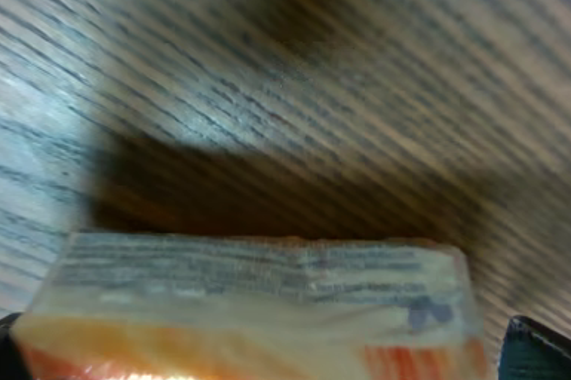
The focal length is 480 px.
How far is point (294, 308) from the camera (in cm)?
7.7
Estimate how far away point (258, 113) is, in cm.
8.5
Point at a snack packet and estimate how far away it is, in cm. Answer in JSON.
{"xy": [192, 336], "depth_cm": 7.4}
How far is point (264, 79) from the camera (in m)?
0.082
